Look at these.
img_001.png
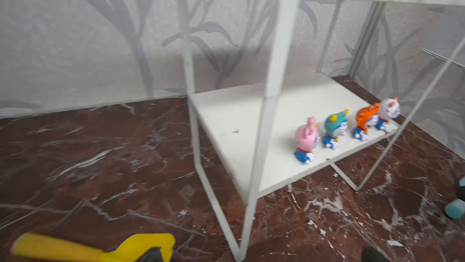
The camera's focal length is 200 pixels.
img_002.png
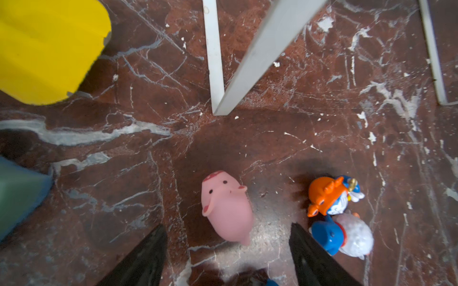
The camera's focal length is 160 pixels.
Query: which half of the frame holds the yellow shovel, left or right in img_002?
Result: left
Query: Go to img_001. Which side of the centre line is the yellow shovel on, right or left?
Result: left
